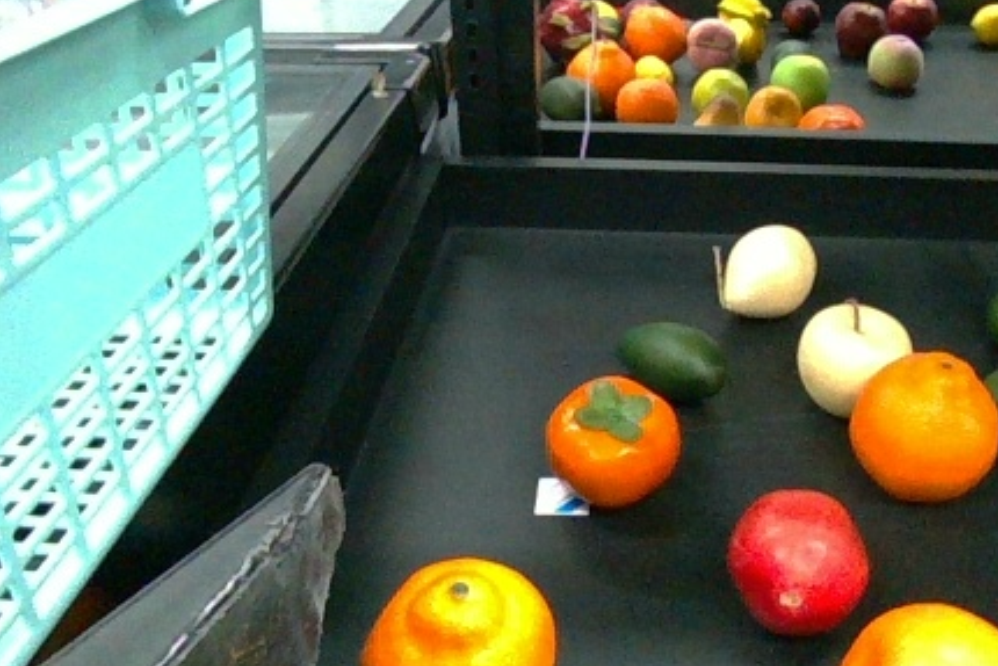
Operator: How wide is the pear at (769, 272) from the gripper's point of view? Write numbers in words.
Robot: Eight centimetres.
Operator: Do you know how wide the red apple at (799, 558) is? Write numbers in words.
Robot: Seven centimetres.
Operator: which one is more distant the pear at (769, 272) or the large teal basket at (77, 210)
Robot: The pear.
